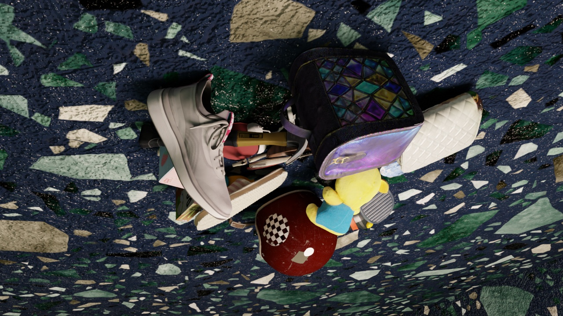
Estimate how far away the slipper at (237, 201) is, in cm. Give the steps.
Edge pixels: (195, 226), (287, 171)
Actual size parallel to the image plane ~ 26.0 cm
Size in pixels = sqrt((287 - 195)**2 + (226 - 171)**2) = 107 px
Focal length ~ 400 px
Depth = focal length * actual size / size in pixels = 400 * 26.0 / 107 = 97.2 cm
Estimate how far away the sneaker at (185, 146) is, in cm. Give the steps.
Edge pixels: (166, 88), (228, 218)
Actual size parallel to the image plane ~ 25.9 cm
Size in pixels = sqrt((228 - 166)**2 + (218 - 88)**2) = 144 px
Depth = focal length * actual size / size in pixels = 400 * 25.9 / 144 = 71.9 cm
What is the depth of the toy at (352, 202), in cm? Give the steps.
Edge pixels: (317, 226), (377, 168)
Actual size parallel to the image plane ~ 20.4 cm
Size in pixels = sqrt((377 - 317)**2 + (226 - 168)**2) = 83 px
Depth = focal length * actual size / size in pixels = 400 * 20.4 / 83 = 98.3 cm
